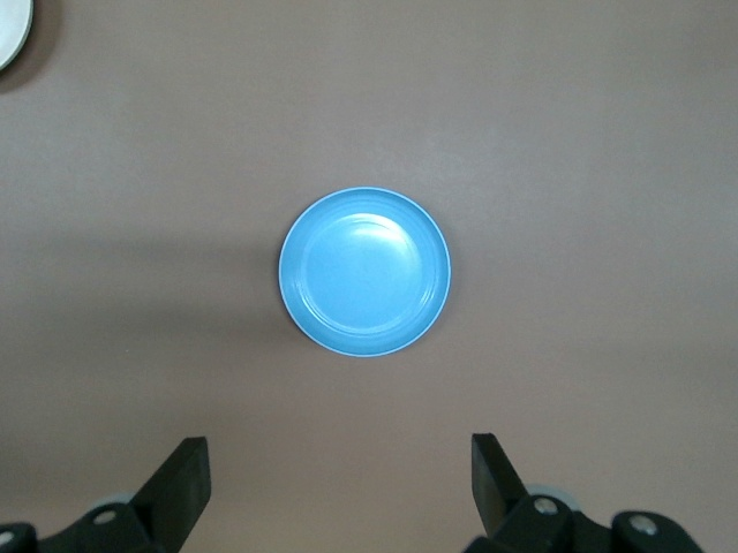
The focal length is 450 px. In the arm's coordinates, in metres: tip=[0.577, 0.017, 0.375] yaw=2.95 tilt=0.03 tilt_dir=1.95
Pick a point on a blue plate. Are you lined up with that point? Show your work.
Blue plate: at (364, 272)
Spot straight below the gripper: (354, 284)
Error right in the image ≈ 0.012 m
Error up in the image ≈ 0.015 m
Image right, in the arm's axes = (cos(yaw), sin(yaw)) = (cos(2.95), sin(2.95)) = (-0.982, 0.190)
Image up, in the arm's axes = (-sin(yaw), cos(yaw)) = (-0.190, -0.982)
Move = error right × image right + error up × image up = 0.012 × (-0.982, 0.190) + 0.015 × (-0.190, -0.982) = (-0.015, -0.012) m
Goal = tip + move = (0.577, 0.017) + (-0.015, -0.012) = (0.562, 0.005) m
Distance to move = √((-0.015)² + (-0.012)²) = 0.019 m
Lined up (within 0.02 m)? 0.019 < 0.02, so yes
